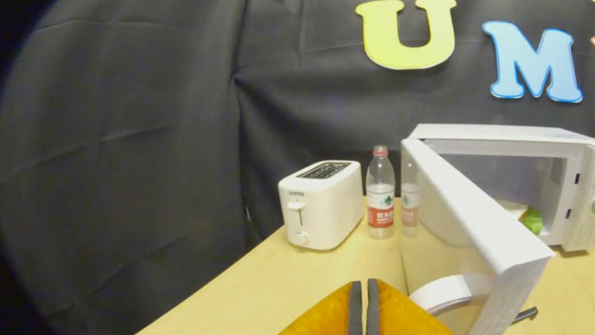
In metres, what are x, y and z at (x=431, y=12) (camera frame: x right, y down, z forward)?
(0.403, -0.602, 0.598)

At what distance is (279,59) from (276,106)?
0.21 meters

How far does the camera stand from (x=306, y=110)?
85.7 cm

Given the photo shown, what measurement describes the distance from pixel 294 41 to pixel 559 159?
3.031ft

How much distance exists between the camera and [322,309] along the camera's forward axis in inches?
4.27

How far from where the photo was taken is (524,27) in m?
0.44

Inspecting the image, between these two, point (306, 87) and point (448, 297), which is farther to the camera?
point (306, 87)

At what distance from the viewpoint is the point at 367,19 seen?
0.71 meters

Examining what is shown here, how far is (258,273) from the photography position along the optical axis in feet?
1.58

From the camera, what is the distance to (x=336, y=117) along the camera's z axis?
0.82 meters

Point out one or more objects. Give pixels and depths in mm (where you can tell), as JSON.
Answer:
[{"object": "swung-out door", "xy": [480, 240]}, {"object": "table", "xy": [269, 282], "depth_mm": 447}, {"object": "microwave", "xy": [566, 184], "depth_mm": 250}]

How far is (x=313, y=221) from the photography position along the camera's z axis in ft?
1.68

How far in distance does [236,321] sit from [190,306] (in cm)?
11.0

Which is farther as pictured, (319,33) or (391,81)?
(319,33)

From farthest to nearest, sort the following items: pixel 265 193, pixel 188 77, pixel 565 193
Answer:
pixel 265 193 > pixel 188 77 > pixel 565 193

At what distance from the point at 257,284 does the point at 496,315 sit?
443 mm

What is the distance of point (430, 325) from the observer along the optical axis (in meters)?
0.08

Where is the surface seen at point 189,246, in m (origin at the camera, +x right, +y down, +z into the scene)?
(-0.393, 0.300, 0.786)
